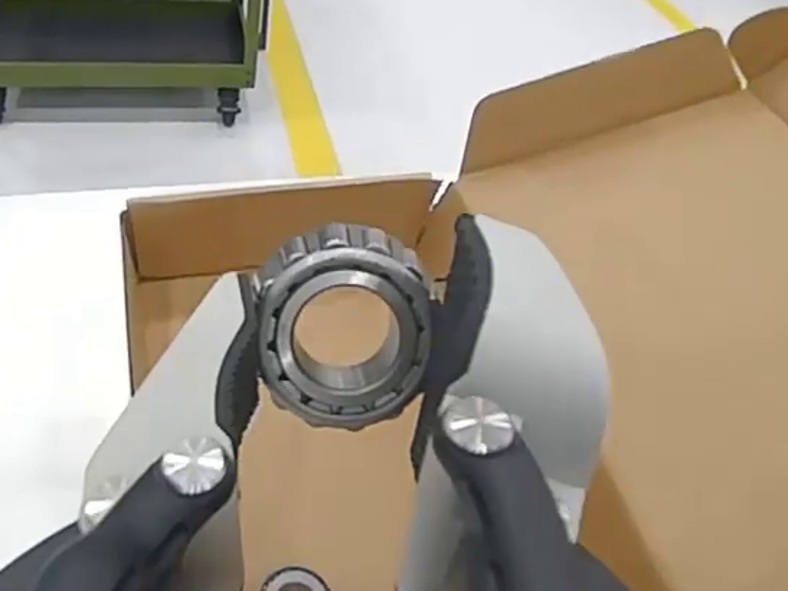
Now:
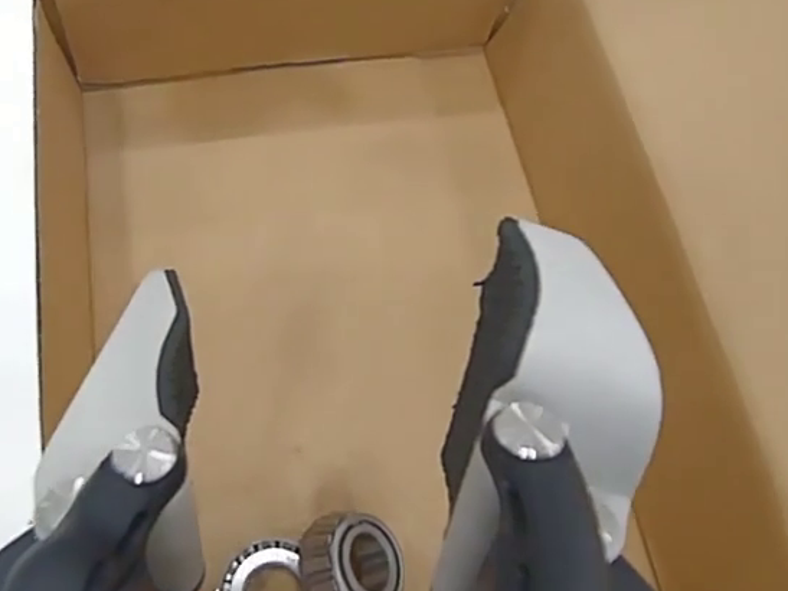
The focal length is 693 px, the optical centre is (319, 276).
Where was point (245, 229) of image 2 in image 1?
hidden
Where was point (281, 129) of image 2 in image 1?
hidden
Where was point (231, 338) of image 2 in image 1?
[250, 441]
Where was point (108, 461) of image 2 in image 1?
moved
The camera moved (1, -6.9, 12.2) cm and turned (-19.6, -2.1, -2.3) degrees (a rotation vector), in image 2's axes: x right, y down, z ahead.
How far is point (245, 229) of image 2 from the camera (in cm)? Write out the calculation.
In image 1: hidden, so can't triangulate
Estimated depth ≈ 29.5 cm
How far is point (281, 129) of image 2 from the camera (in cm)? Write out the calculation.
In image 1: hidden, so can't triangulate
Estimated depth ≈ 31.6 cm
